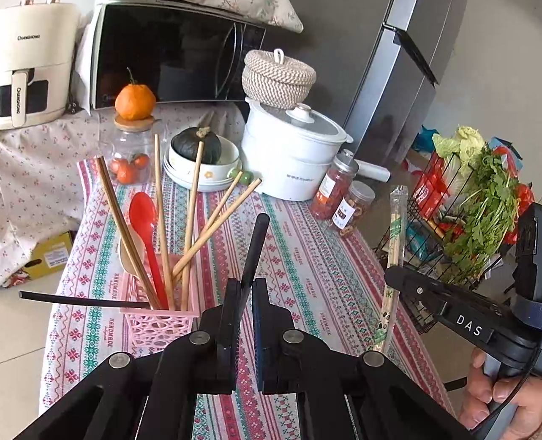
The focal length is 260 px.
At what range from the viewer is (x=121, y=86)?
0.45 m

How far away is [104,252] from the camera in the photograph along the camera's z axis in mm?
340

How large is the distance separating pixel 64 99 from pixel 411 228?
37.20 inches

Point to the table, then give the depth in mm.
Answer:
(310, 256), 498 mm

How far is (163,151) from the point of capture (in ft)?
1.74

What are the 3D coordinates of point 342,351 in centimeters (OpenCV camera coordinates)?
(11.3, 20.0, 35.3)

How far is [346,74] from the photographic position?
0.69 meters

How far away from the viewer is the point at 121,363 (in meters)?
0.06

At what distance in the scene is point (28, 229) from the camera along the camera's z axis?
0.44 meters

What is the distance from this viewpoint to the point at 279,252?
18.88 inches

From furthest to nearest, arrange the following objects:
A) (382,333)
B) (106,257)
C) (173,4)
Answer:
(173,4), (106,257), (382,333)

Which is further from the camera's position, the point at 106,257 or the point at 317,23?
the point at 317,23

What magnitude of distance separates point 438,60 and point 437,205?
0.88 meters

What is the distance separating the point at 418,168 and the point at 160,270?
2.91 meters

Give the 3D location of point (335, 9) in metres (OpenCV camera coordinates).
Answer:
(0.225, -0.670, 0.608)

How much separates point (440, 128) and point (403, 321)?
2.83 m

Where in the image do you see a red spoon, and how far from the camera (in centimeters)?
[143, 216], 22.6 centimeters

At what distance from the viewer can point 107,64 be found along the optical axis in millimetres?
391

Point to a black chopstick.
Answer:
[255,245]

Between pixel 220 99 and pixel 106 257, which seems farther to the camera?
pixel 220 99
